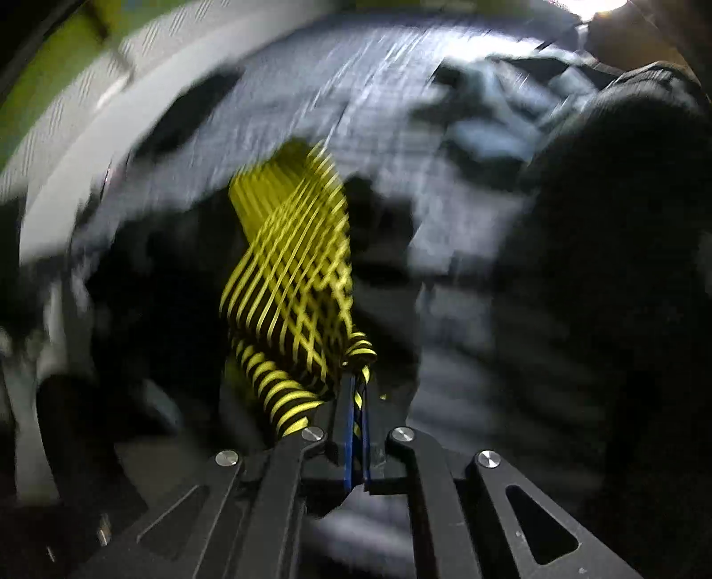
How far is the point at (x=379, y=78) from the point at (x=398, y=188) (centimeters)? Roughly is fine. Tell me briefly. -> Somewhere around 25 cm.
Kindly provide the distance between the point at (x=588, y=385) and the point at (x=456, y=464). Use centimeters. Roughly is fine. Tell me briefly. -> Looks like 14 cm.
Which is closest to the camera between the point at (x=588, y=385) and the point at (x=398, y=188)? Answer in a sentence. -> The point at (x=588, y=385) is closer.
Please tell me whether the point at (x=299, y=128) or the point at (x=476, y=177) is farther from the camera. Answer in a sentence. -> The more distant is the point at (x=299, y=128).
Find the real distance, not the image one, between the point at (x=320, y=118) and the point at (x=299, y=128). Use centimeters. Roughly is fine. Tell me briefly. -> Roughly 3 cm in a straight line.
